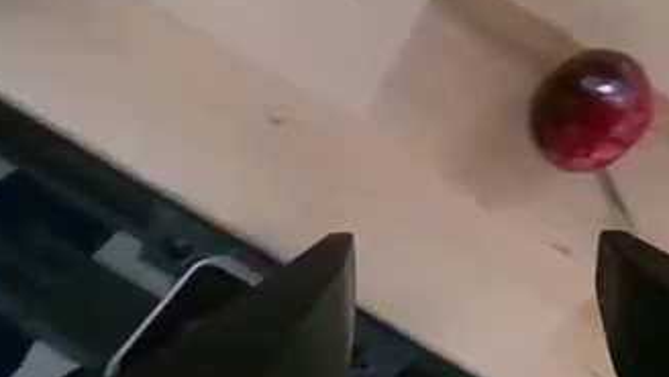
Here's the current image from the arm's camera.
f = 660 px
the dark red cherry seen at 592,109 depth value = 11.2 cm
dist the spot at 76,359 to the dark red cherry seen at 592,109 = 12.2 cm
the spot at 176,192 distance to camera = 18.2 cm
deeper object, the spot at 9,188 vs the spot at 580,129 = the spot at 9,188
the spot at 431,131 z distance from camera = 14.5 cm
distance from the spot at 580,129 to the spot at 400,111 = 4.3 cm
